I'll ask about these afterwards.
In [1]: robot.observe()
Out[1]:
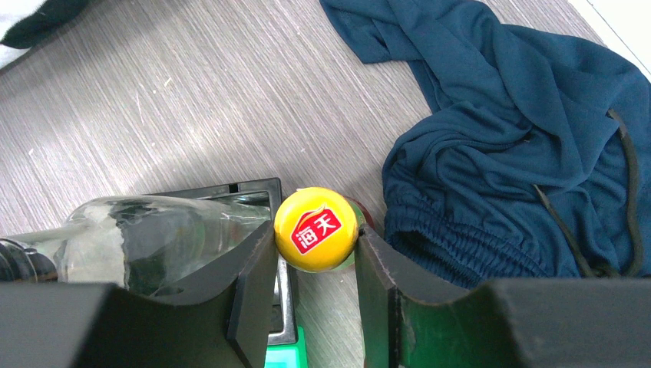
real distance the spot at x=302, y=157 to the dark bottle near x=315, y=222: 20.3 cm.
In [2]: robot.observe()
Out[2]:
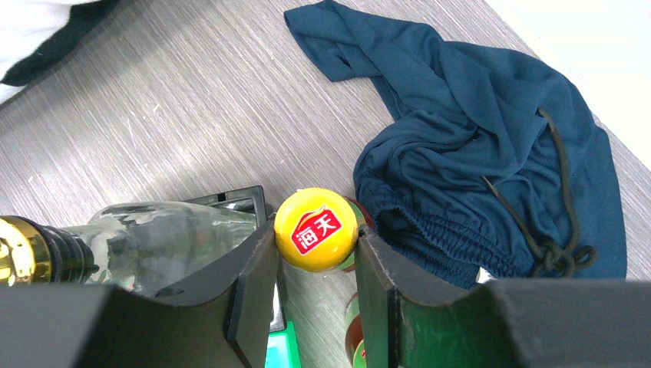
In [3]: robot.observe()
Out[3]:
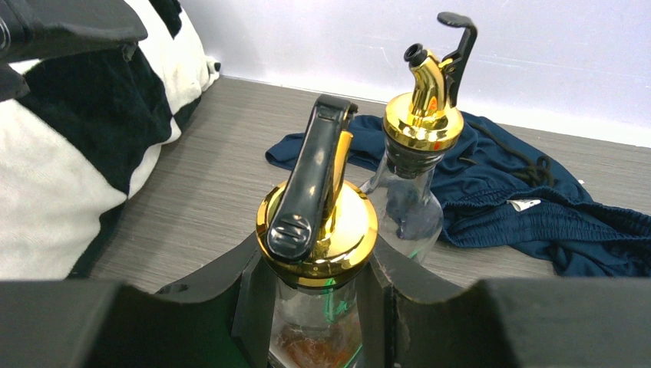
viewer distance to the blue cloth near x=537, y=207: 39.5 cm.
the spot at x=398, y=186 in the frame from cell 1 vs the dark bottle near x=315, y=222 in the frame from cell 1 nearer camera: The dark bottle near x=315, y=222 in the frame from cell 1.
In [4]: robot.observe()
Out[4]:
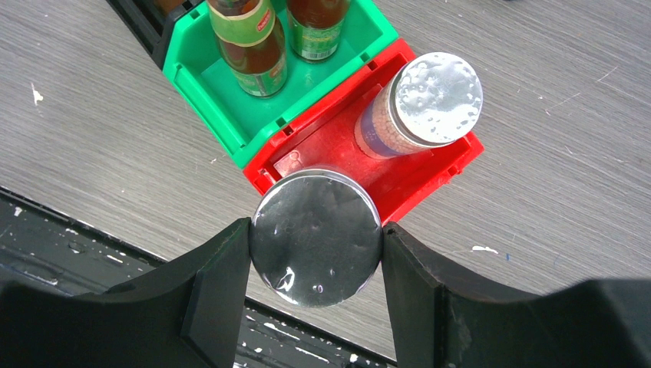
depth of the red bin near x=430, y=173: 29.9 cm.
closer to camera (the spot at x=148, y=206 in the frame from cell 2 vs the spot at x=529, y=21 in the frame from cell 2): The spot at x=148, y=206 in the frame from cell 2.
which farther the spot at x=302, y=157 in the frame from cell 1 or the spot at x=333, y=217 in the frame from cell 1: The spot at x=302, y=157 in the frame from cell 1.
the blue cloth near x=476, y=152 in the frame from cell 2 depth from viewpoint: 28.8 cm.
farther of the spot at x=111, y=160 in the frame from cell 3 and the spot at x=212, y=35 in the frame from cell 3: The spot at x=212, y=35 in the frame from cell 3.
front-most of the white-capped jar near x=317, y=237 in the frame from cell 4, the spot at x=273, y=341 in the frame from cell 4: The white-capped jar near x=317, y=237 in the frame from cell 4.
